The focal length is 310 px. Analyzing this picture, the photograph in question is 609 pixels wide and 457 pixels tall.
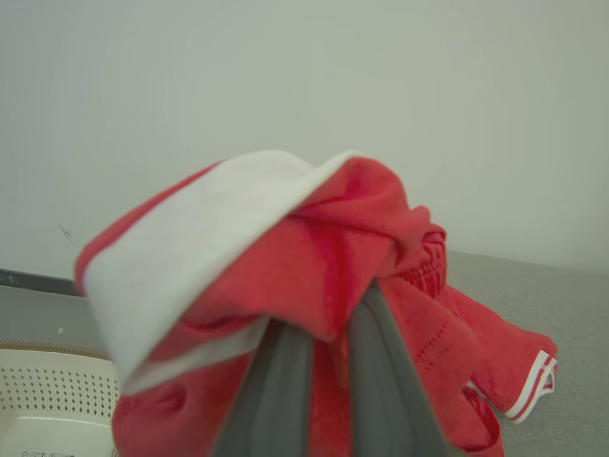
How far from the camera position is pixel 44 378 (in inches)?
19.30

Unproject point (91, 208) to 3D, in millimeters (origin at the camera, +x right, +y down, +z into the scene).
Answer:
(-441, -41, 648)

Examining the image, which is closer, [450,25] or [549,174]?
[450,25]

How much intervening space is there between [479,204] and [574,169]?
0.636ft

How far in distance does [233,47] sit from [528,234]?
27.61 inches

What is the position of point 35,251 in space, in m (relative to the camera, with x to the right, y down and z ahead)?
(-0.610, 0.053, 0.702)

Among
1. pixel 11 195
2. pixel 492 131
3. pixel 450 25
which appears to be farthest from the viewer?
pixel 11 195

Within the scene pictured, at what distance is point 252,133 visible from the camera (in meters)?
0.568

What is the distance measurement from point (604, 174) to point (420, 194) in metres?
0.380

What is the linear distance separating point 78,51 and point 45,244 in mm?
431

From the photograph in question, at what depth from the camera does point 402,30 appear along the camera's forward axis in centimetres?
47.9

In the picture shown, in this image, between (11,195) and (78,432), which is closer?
(78,432)

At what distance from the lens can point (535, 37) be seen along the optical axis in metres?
0.475

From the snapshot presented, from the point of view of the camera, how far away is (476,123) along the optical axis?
1.797 ft

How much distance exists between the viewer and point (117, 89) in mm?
533

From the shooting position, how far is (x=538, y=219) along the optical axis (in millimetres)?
647

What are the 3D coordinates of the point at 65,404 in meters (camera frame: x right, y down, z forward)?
(-0.392, 0.287, 0.503)

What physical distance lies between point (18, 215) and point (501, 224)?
1032mm

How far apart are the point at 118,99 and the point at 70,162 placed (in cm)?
17.0

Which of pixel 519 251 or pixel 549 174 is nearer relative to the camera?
pixel 549 174

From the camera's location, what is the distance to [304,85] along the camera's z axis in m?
0.525

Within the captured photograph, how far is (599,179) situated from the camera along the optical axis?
0.598 meters

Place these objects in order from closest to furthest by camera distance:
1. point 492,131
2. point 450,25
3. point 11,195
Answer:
point 450,25, point 492,131, point 11,195
